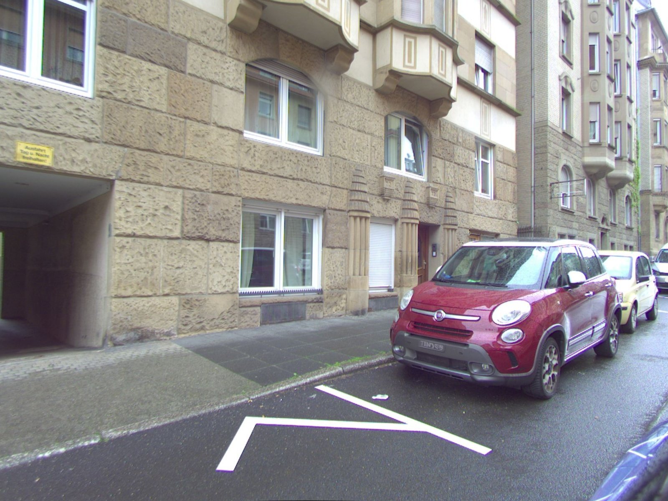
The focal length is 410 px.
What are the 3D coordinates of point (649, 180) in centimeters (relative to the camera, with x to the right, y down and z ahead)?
(2235, -479, 3085)

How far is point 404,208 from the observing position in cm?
1030

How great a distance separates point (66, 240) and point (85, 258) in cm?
175

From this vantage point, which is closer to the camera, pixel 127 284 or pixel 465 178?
pixel 127 284

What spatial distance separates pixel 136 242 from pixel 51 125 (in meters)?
1.79

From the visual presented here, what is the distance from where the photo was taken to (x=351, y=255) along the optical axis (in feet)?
29.3

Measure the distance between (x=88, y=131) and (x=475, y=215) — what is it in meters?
10.7

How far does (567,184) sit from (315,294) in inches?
610

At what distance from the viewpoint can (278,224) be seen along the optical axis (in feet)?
26.1

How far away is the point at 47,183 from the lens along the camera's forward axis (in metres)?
6.22

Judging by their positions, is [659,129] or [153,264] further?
[659,129]

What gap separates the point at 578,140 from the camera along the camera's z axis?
63.9 ft

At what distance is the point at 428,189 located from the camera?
435 inches

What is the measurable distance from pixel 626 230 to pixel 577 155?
8.66 m

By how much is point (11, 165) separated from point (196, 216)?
8.04ft

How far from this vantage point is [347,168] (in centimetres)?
893

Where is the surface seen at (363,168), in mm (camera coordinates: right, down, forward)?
(654, -1764, 9287)

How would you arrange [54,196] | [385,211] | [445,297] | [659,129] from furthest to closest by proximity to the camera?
[659,129] → [385,211] → [54,196] → [445,297]

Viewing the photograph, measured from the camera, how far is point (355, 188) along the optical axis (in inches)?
353

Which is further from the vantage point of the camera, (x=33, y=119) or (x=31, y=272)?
(x=31, y=272)

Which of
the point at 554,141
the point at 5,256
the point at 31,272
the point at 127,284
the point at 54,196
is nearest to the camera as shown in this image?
the point at 127,284

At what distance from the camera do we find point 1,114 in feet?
15.6

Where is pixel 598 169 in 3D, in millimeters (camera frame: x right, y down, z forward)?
(12442, -3709, 20374)
